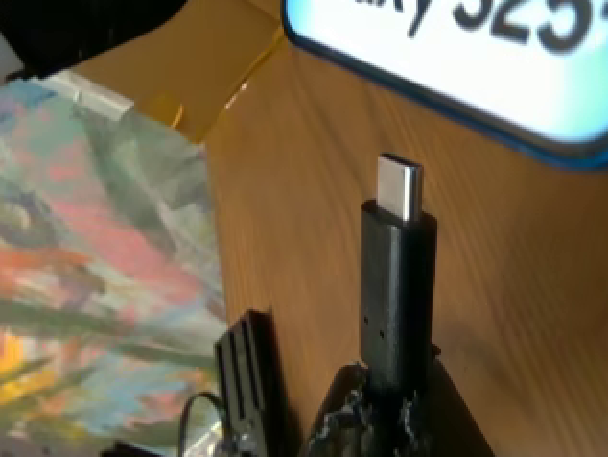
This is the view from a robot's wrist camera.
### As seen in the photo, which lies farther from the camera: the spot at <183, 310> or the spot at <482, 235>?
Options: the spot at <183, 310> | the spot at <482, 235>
the spot at <183, 310>

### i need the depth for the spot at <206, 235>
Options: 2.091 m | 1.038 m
1.038 m

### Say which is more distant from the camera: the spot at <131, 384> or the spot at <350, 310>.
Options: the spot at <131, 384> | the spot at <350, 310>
the spot at <131, 384>

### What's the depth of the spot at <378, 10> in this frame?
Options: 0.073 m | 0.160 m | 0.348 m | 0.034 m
0.073 m

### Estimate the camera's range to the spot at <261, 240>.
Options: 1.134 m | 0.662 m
0.662 m

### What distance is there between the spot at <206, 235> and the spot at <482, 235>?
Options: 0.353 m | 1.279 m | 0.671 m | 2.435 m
0.671 m

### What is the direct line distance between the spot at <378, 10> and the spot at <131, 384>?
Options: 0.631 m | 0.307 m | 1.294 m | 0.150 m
1.294 m

